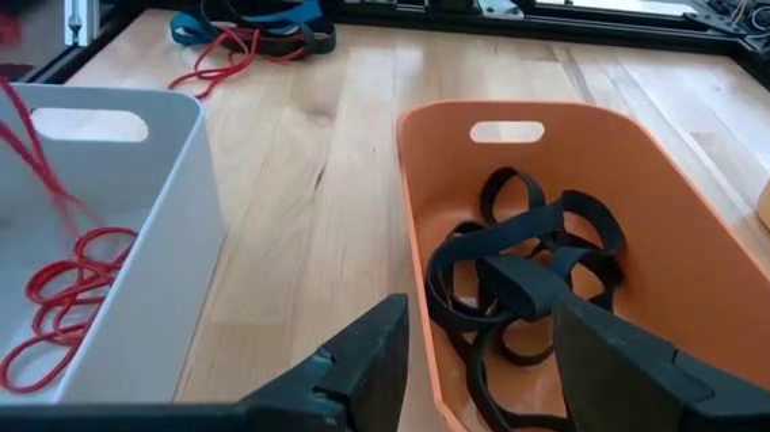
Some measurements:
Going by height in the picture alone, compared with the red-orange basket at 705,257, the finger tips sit lower.
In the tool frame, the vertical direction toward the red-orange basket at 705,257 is down.
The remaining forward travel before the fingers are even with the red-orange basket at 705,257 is 9.7 cm.
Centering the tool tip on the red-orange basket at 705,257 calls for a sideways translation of 11.9 cm to the right.
